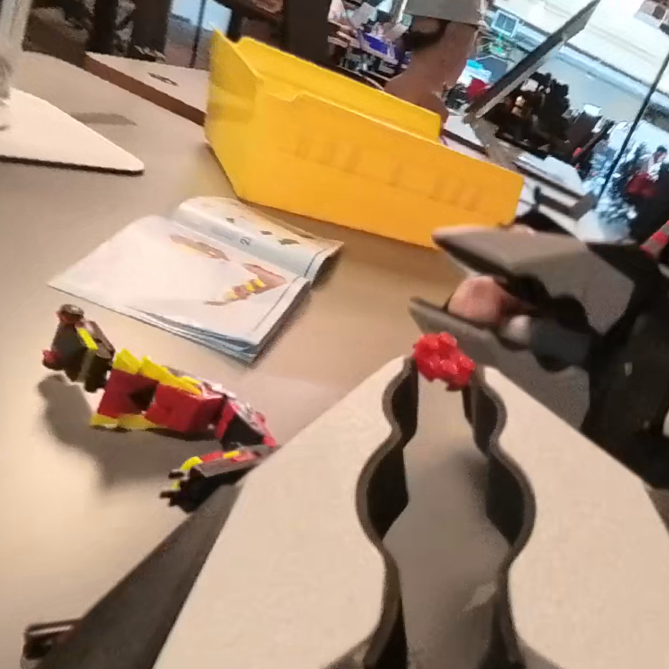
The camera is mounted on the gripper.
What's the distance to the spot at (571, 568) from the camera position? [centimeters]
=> 7.2 centimeters.
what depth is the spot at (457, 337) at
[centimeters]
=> 19.7 centimeters.
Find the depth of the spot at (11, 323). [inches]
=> 11.8 inches.
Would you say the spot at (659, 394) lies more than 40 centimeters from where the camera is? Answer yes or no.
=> No.
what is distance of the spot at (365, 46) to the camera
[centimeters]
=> 533.1 centimeters.
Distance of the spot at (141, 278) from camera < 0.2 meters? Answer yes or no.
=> No.
